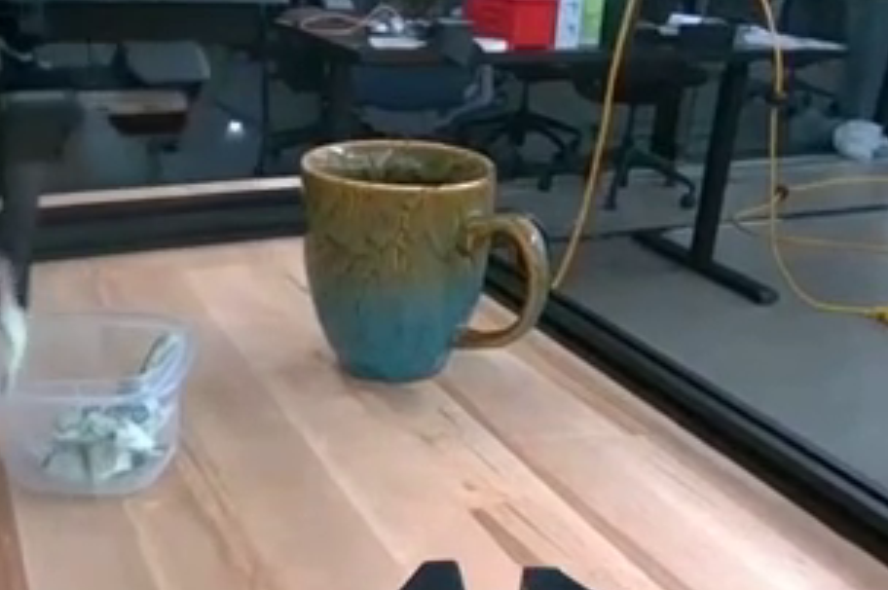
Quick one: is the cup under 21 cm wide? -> Yes
